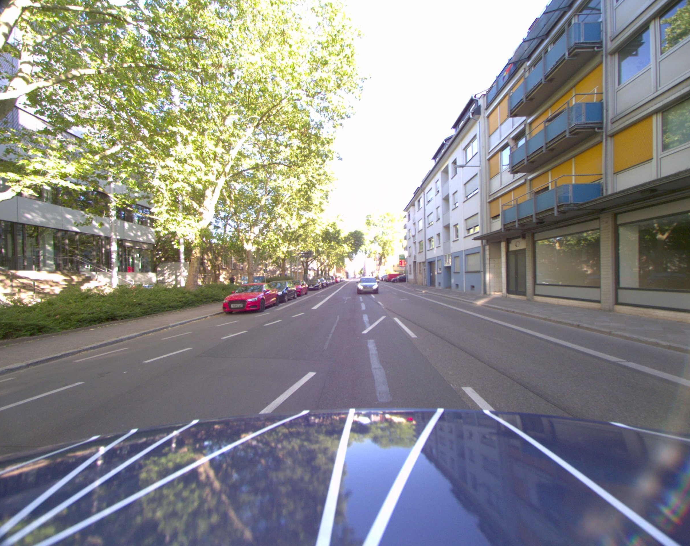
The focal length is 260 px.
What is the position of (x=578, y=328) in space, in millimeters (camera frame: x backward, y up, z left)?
(-7319, -1620, -6812)

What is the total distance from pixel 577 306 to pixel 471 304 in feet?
15.4

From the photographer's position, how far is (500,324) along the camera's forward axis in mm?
8557

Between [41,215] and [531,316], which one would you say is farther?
[41,215]

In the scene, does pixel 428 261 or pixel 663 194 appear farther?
pixel 428 261

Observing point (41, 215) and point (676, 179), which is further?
point (41, 215)

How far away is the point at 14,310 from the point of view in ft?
26.9

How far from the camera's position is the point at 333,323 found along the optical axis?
9.35 meters

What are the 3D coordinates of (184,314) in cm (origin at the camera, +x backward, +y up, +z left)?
(-1282, -200, 772)

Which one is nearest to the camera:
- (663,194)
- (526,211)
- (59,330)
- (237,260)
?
(663,194)

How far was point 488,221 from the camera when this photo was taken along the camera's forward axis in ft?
55.0

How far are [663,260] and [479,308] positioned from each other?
9.00m

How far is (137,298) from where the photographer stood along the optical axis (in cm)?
1182

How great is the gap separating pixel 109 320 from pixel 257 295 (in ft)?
17.3

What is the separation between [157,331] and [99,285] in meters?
11.5

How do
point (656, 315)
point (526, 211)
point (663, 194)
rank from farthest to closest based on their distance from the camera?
point (526, 211) > point (656, 315) > point (663, 194)

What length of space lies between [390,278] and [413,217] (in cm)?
2151

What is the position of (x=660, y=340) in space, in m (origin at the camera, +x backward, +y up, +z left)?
(-5.73, -1.55, -7.29)

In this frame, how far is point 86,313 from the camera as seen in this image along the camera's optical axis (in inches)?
353

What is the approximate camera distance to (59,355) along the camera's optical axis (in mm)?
6366

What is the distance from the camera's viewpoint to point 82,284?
52.0 feet

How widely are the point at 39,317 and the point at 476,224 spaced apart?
21784 millimetres

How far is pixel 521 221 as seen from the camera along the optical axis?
1120cm
